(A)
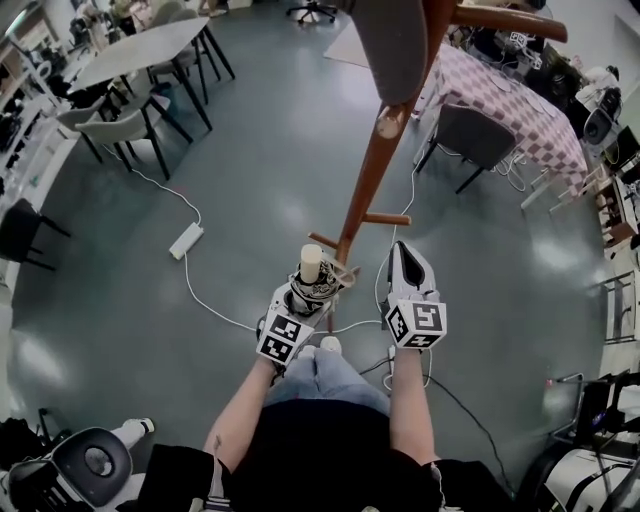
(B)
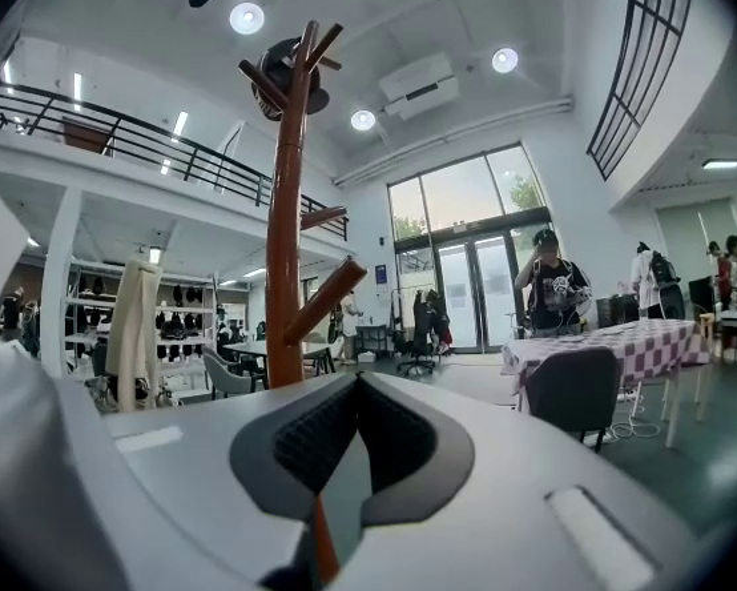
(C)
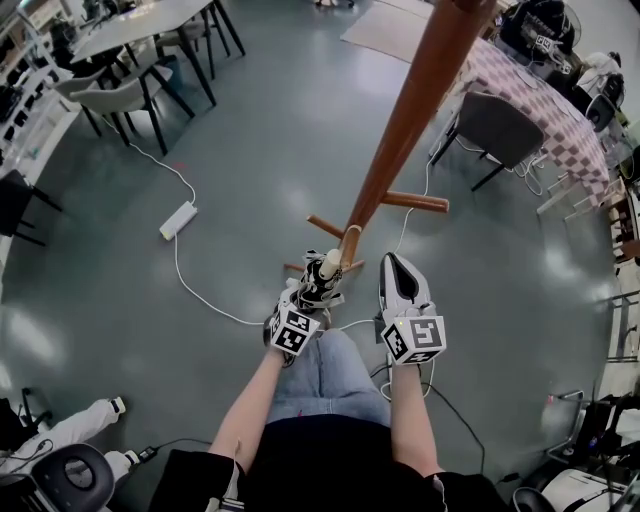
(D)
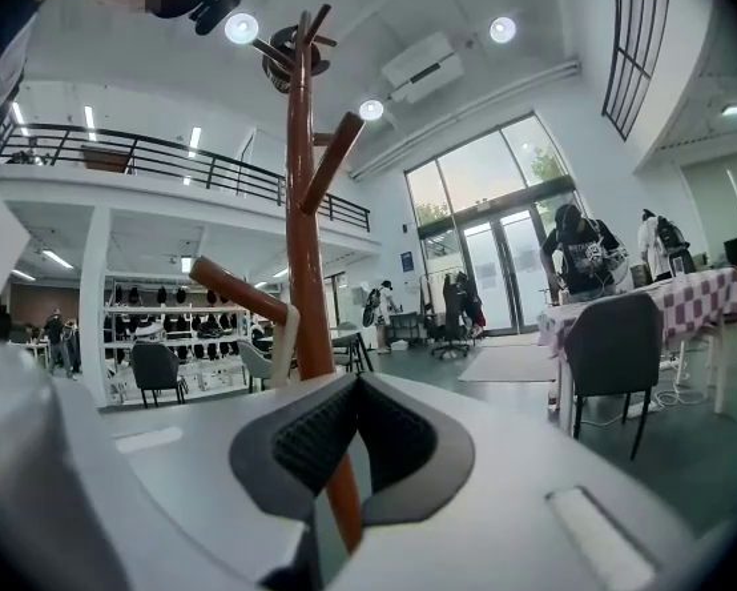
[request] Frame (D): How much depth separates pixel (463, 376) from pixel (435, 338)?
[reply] With pixel (463, 376) set to zero depth, pixel (435, 338) sits at 5.3 feet.
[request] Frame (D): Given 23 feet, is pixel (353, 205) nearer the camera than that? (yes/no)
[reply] Yes
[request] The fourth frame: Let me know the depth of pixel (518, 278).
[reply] The z-distance from the camera to pixel (518, 278) is 10.9 feet.
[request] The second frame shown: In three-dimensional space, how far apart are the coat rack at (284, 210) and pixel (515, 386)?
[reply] Taking depth into account, the coat rack at (284, 210) and pixel (515, 386) are 3.8 feet apart.
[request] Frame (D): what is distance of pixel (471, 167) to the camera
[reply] The distance between the lens and pixel (471, 167) is 11.8 feet.
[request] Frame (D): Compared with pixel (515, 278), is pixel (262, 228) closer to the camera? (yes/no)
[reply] Yes
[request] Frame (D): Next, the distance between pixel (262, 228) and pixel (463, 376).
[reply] In the real scene, pixel (262, 228) and pixel (463, 376) are separated by 11.5 feet, point to point.
